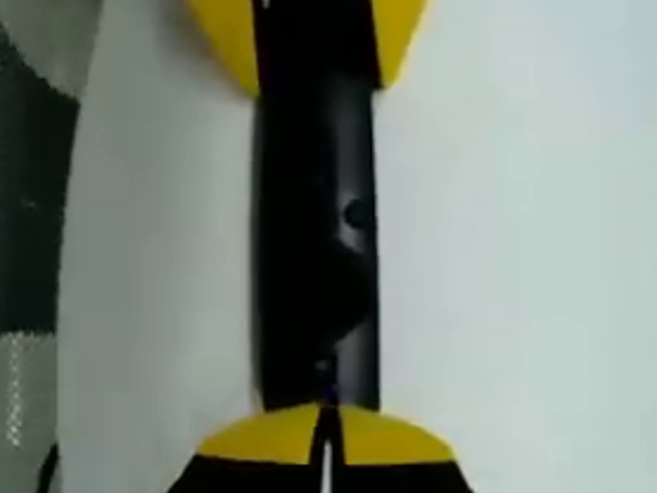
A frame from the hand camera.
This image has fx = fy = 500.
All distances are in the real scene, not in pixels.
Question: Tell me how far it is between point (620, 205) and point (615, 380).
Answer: 6.9 cm

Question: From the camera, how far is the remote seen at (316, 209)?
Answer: 16.2 cm

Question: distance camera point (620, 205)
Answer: 17.3 cm

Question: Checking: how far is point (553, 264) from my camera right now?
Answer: 17.2 cm

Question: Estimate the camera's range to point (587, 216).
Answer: 17.3 cm

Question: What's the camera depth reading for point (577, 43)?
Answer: 17.9 cm

